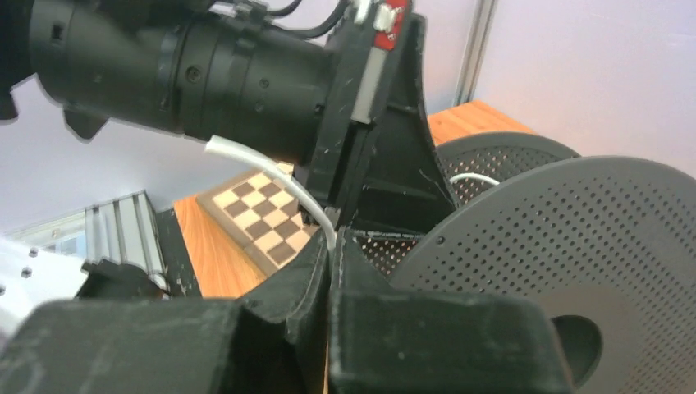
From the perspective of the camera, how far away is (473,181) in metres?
0.192

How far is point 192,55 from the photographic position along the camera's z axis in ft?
0.427

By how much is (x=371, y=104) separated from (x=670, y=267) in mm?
146

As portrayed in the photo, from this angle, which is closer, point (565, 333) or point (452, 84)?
point (565, 333)

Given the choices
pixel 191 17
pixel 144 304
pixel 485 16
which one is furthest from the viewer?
pixel 485 16

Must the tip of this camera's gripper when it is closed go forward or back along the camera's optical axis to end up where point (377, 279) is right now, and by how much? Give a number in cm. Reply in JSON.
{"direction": "back", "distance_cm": 5.8}

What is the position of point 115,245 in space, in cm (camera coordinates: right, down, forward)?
(-33.7, 7.5, 51.4)

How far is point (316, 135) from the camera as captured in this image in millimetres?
145

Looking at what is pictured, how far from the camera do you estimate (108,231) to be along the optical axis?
0.536m

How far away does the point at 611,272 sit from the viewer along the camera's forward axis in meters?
0.145

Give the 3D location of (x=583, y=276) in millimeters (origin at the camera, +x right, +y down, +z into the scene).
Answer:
(98, 33, 143)

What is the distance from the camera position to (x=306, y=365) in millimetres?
66

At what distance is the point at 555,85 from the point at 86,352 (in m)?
0.800

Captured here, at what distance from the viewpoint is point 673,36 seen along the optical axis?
50.0cm

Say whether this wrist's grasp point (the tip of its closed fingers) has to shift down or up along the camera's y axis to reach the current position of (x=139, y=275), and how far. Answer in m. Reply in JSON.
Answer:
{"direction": "down", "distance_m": 0.057}

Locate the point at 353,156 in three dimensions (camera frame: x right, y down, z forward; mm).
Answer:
(4, -16, 149)

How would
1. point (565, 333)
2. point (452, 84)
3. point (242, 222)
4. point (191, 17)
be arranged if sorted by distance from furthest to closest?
point (452, 84)
point (242, 222)
point (565, 333)
point (191, 17)

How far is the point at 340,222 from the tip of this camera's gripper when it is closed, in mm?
10

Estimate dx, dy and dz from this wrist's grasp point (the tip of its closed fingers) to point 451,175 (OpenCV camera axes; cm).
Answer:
(6.3, -2.9, 3.9)

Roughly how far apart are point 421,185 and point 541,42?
2.160ft

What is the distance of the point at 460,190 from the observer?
0.190 m

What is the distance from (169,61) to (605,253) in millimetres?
185

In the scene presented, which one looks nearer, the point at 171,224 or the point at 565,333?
the point at 565,333

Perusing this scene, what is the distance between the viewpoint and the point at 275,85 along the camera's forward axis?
0.137 m

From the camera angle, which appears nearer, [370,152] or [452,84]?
[370,152]

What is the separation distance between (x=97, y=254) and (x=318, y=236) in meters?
0.510

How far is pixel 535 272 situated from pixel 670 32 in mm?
594
